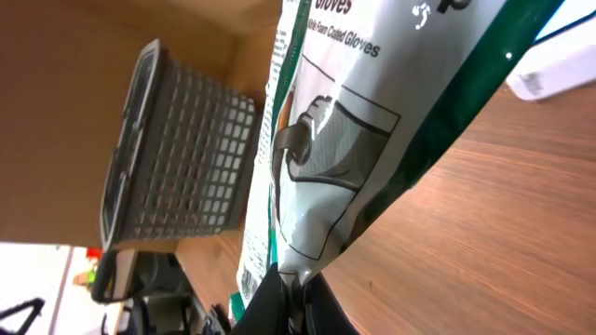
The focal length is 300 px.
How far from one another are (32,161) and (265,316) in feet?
3.277

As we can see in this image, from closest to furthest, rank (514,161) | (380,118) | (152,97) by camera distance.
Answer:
(380,118)
(514,161)
(152,97)

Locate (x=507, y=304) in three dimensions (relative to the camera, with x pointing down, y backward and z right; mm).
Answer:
(136, -294, 209)

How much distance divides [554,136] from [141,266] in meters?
2.368

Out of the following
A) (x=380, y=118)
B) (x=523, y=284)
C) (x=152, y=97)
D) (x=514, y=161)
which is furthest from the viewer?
(x=152, y=97)

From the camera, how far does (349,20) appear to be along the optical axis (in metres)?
0.070

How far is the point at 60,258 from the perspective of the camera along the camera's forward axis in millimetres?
2649

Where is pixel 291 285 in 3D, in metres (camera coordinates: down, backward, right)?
(0.031, -0.078, -0.001)

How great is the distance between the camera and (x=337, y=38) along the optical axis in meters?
0.073

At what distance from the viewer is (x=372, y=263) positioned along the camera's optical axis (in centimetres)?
42.3

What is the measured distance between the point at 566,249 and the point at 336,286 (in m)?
0.290

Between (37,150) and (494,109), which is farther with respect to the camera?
(37,150)

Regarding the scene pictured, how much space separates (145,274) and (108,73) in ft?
5.608

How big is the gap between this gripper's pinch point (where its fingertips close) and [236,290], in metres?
0.669

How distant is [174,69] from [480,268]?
1.875 ft

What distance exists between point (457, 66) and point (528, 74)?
11.42 inches

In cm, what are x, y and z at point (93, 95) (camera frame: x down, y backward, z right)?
(-19.5, -82.1, -55.2)

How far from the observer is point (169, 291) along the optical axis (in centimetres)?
218.3

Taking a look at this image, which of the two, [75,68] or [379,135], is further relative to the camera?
[75,68]

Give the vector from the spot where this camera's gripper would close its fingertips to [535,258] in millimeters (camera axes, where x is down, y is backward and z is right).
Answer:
(52, -189, 229)

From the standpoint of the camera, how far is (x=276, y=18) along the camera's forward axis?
0.775 metres

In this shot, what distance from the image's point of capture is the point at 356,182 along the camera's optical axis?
2.94 inches

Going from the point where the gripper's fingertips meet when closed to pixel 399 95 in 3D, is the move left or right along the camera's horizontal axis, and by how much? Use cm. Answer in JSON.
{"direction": "right", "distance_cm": 2.3}

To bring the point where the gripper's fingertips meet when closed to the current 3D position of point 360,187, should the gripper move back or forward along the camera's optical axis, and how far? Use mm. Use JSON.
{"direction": "back", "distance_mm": 20}

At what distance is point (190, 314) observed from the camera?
7.847 ft

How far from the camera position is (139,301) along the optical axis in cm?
213.9

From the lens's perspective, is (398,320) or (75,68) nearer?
(398,320)
